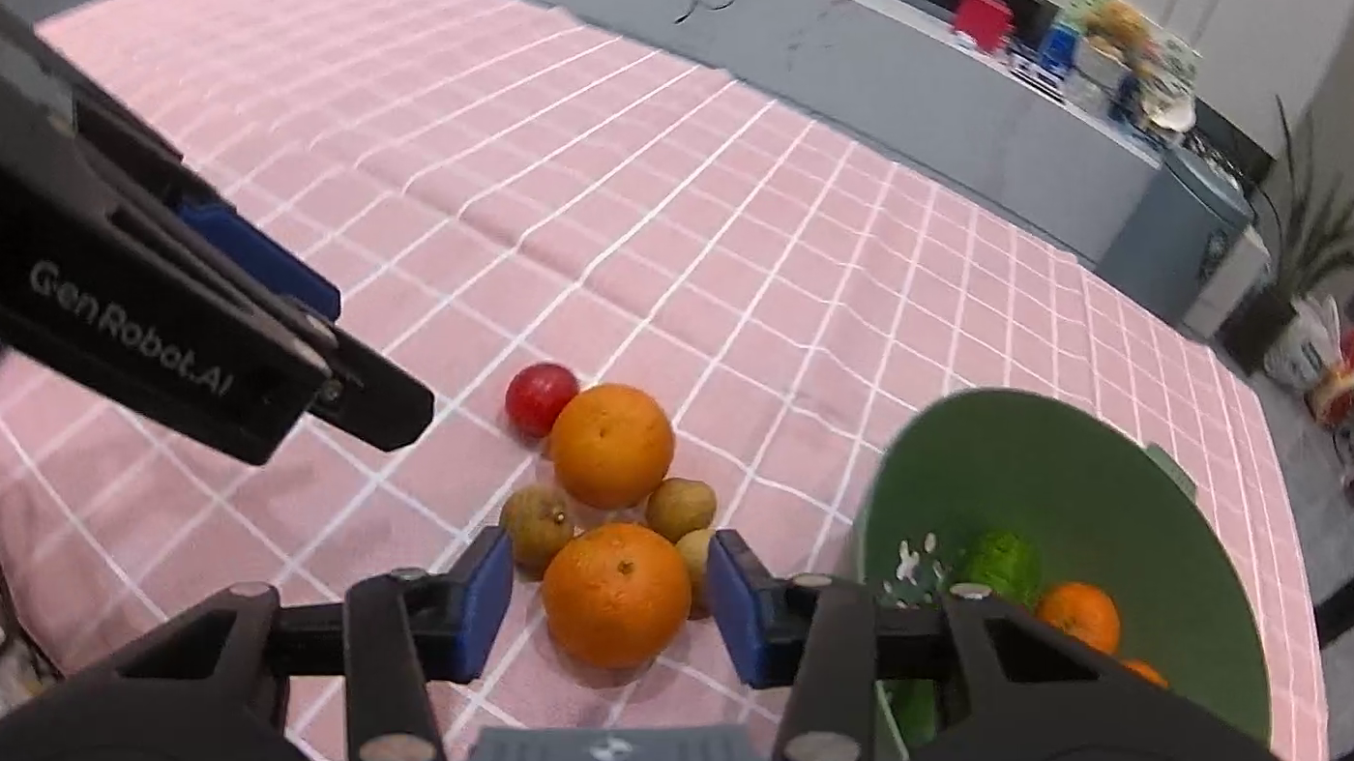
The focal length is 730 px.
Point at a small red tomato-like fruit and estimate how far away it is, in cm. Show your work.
Pixel: (539, 399)
Edges: (513, 431), (560, 365)
Apparent size = √((560 − 513)² + (431 − 365)²) = 81 px
Physical size ≈ 3.1 cm
Depth = focal length × physical size / apparent size = 730 × 3.1 / 81 = 27.9 cm
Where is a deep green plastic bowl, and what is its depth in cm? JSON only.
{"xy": [1098, 496], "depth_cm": 24.1}
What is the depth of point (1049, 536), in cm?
25.3
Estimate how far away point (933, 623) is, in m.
0.087
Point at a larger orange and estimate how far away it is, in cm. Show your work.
Pixel: (611, 445)
Edges: (556, 420), (665, 479)
Apparent size = √((665 − 556)² + (479 − 420)²) = 124 px
Physical size ≈ 4.3 cm
Depth = focal length × physical size / apparent size = 730 × 4.3 / 124 = 25.3 cm
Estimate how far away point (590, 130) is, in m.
0.462
